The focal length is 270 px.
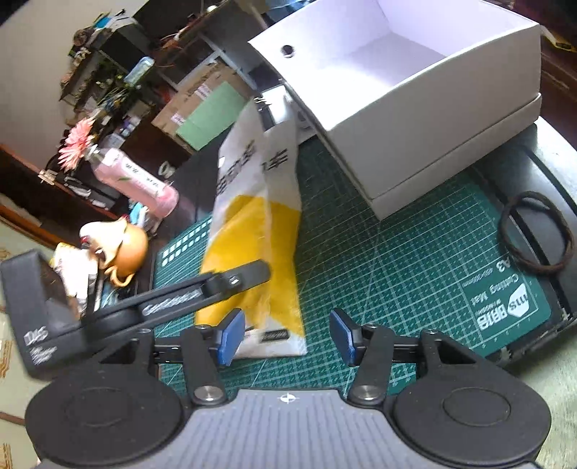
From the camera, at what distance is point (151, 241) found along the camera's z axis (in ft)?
1.58

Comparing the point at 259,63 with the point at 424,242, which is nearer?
the point at 424,242

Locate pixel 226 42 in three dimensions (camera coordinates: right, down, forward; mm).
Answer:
(-454, -1508, 1458)

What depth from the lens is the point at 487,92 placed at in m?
0.13

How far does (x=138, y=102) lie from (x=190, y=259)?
5.965 feet

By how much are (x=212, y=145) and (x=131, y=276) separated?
30.8 cm

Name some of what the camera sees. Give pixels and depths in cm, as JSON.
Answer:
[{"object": "pink bottle", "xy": [137, 180], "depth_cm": 41.1}, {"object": "orange teapot", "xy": [119, 245], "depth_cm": 41.2}, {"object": "box", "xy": [415, 119], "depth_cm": 14.1}, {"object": "bag", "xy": [267, 231], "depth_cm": 28.0}]

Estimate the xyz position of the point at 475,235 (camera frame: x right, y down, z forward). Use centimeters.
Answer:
(14.3, -1.2, 17.0)

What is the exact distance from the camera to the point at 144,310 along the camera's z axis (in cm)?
12.0

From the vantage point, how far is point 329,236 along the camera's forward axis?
25.0cm

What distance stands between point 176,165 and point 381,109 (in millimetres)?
2138

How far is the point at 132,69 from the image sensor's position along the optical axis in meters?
1.20

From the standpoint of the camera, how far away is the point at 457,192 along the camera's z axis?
0.19 metres

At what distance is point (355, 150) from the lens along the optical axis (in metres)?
0.15

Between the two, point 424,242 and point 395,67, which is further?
point 395,67

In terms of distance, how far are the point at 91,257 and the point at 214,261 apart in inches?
12.90

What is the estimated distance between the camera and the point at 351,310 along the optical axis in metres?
0.21

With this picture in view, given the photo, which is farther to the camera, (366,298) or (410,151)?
(366,298)
